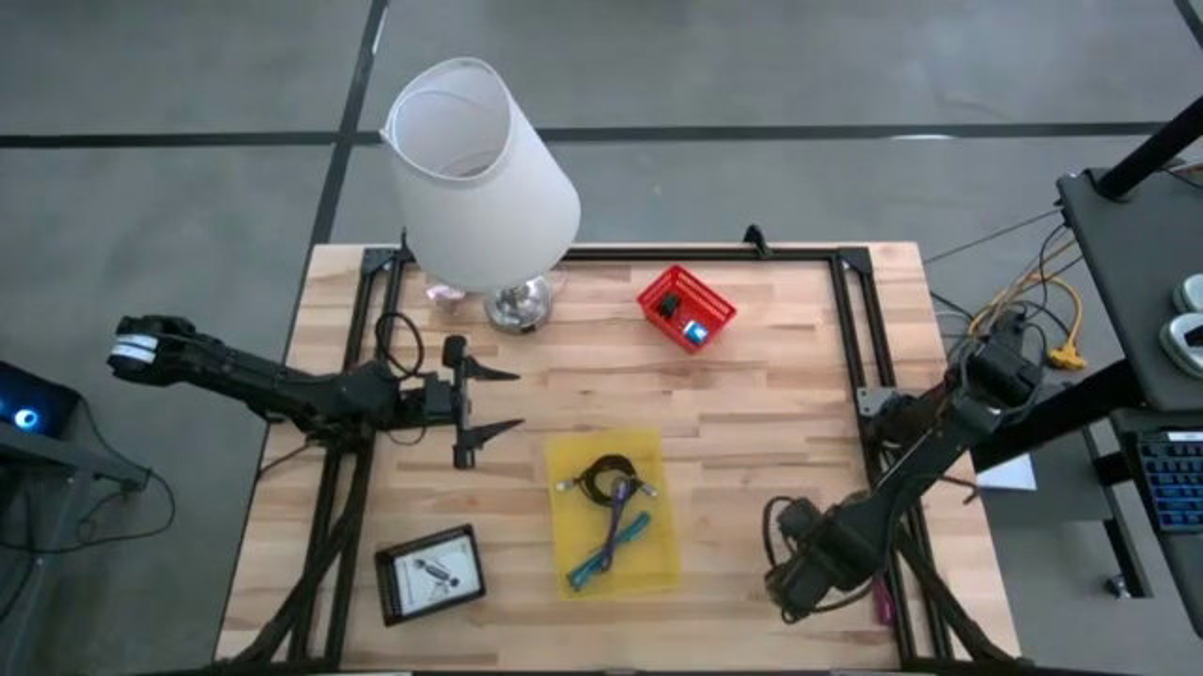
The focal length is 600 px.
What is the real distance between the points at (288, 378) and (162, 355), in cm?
15.1
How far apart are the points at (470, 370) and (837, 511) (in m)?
0.50
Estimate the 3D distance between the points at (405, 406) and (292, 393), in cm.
14.5
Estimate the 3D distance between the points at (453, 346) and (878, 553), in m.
0.58
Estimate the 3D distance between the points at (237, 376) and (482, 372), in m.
0.30
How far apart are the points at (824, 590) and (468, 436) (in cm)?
48.8
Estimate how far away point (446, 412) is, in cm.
76.6
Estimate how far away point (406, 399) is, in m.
0.82
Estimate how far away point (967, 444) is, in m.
0.63
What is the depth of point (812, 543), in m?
0.72
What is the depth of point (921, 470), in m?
0.65
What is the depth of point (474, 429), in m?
0.81
